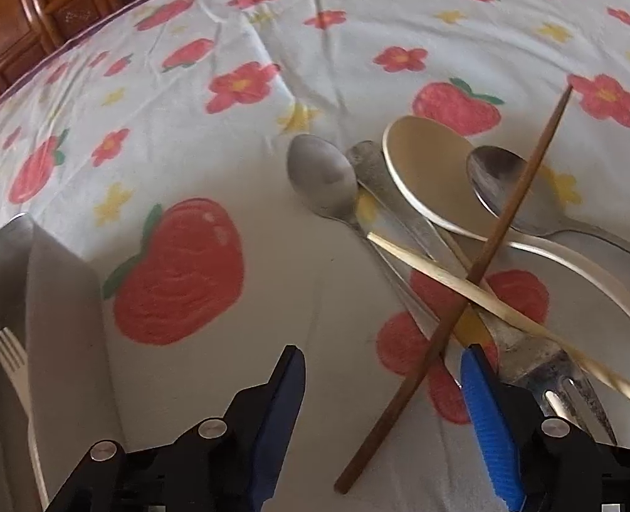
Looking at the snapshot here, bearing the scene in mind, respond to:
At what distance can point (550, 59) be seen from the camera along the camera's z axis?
7.95 inches

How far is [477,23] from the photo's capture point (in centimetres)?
23.5

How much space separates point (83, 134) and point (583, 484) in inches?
14.43

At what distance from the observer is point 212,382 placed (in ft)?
0.489

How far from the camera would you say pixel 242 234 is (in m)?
0.181

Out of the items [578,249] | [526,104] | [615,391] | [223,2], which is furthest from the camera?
[223,2]

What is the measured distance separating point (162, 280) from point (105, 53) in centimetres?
36.1

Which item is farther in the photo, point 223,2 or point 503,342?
point 223,2

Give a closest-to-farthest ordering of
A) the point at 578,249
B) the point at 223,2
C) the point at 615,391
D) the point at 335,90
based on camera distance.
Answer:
1. the point at 615,391
2. the point at 578,249
3. the point at 335,90
4. the point at 223,2

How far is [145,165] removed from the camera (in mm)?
227

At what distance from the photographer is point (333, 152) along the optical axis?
0.583ft

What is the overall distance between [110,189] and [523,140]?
0.816ft

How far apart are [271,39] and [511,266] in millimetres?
249

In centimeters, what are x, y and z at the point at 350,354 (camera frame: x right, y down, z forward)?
(1.3, 3.7, 14.2)

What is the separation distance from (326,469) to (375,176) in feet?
0.421

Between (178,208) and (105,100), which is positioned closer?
(178,208)

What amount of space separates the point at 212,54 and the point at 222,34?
0.115 ft

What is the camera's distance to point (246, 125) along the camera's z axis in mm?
221

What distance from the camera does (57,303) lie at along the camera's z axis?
0.144 m

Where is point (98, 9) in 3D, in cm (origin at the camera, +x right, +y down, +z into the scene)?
(-68.7, -71.3, 84.2)

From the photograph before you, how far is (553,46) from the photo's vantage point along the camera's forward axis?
0.209 meters

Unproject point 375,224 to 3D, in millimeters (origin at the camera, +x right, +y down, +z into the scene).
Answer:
(26, -14, 167)

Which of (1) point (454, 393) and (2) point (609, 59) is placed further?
(2) point (609, 59)
